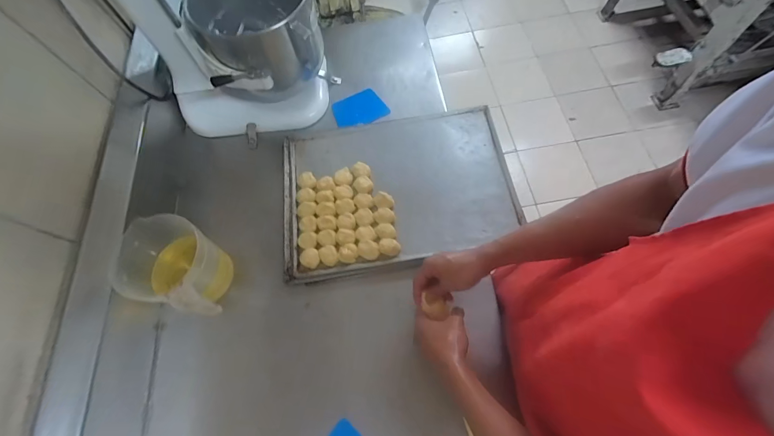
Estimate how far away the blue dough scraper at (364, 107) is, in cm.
81.2
